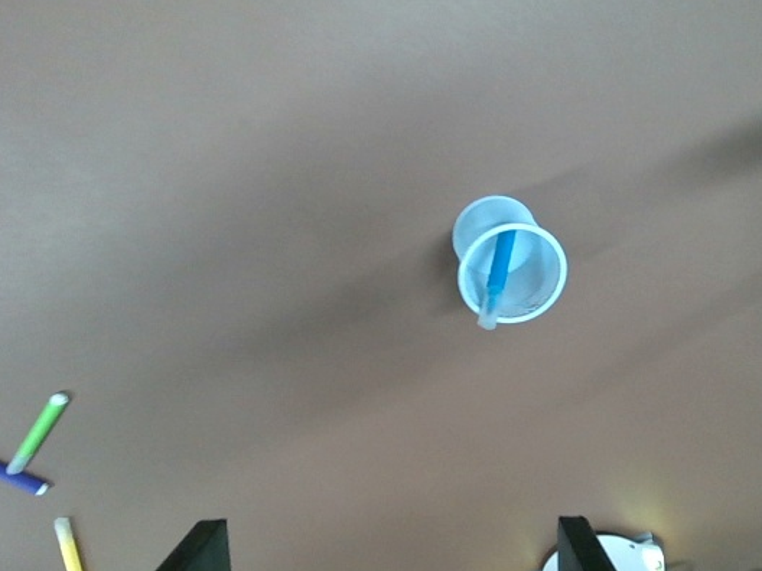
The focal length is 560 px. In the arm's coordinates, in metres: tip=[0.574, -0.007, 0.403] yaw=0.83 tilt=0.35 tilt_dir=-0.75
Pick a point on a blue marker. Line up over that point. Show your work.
Blue marker: pixel (489, 289)
Going straight down, the gripper lands at: (415, 193)
Gap right in the image ≈ 0.064 m
Gap up in the image ≈ -0.061 m
Image right, in the arm's axes = (cos(yaw), sin(yaw)) = (cos(0.83), sin(0.83)) = (0.675, 0.738)
Image up, in the arm's axes = (-sin(yaw), cos(yaw)) = (-0.738, 0.675)
Move = gap right × image right + gap up × image up = 0.064 × (0.675, 0.738) + (-0.061) × (-0.738, 0.675) = (0.088, 0.006) m
Target = tip + move = (0.574, -0.007) + (0.088, 0.006) = (0.662, -0.001) m
Length of the move = √(0.088² + 0.006²) = 0.088 m
Lined up already (within 0.02 m)? 0.088 ≥ 0.02, so no
